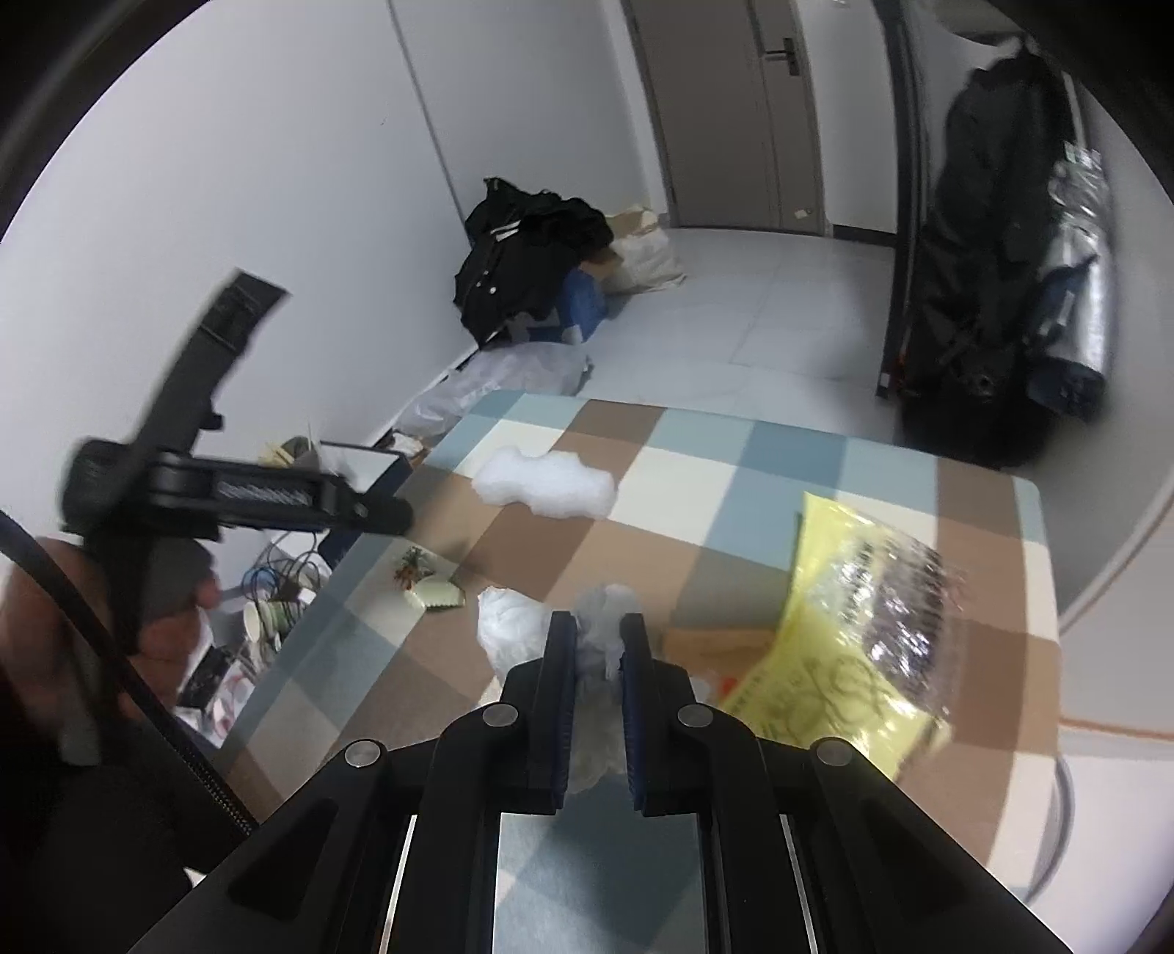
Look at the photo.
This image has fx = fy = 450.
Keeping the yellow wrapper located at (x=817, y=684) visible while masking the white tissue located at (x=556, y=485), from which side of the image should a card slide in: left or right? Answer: left
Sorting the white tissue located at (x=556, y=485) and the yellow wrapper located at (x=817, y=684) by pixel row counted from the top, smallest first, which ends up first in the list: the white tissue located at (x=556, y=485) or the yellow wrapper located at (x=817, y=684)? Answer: the white tissue
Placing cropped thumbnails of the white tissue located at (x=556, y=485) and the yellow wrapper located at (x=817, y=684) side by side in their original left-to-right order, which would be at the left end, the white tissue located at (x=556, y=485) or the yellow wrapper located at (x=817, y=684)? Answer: the white tissue
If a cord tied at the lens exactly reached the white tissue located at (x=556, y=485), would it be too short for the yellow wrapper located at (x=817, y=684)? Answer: no
